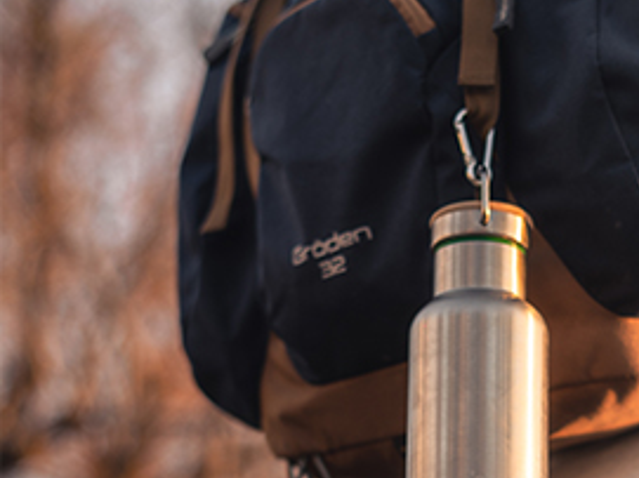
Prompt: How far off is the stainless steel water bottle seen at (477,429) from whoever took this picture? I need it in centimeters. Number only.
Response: 72.3

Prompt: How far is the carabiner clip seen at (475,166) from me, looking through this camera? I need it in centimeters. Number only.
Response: 82.0

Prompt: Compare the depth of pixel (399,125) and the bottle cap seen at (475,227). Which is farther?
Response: pixel (399,125)

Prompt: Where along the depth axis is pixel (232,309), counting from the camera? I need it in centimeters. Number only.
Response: 103.1

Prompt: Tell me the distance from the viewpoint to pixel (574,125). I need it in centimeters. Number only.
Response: 82.9

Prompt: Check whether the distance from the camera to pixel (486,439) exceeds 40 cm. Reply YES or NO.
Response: YES.

